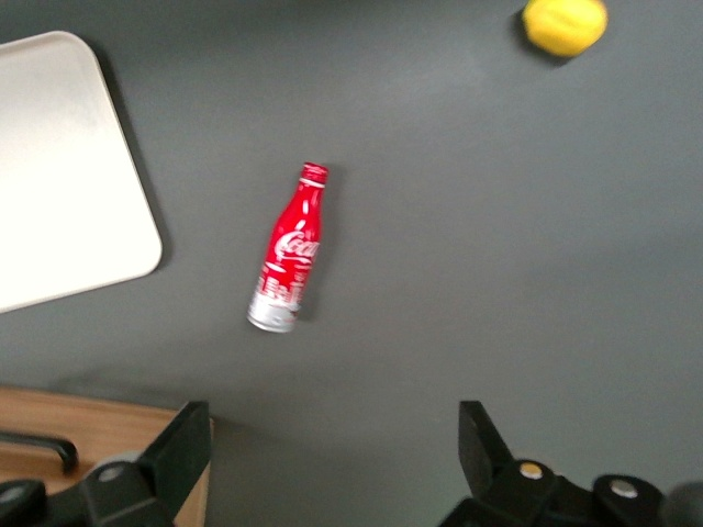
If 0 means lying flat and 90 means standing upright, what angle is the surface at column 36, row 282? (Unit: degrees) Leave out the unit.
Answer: 11
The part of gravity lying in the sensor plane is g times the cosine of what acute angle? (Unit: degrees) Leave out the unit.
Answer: 79
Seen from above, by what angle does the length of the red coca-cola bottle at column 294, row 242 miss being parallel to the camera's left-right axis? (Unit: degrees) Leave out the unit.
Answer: 71
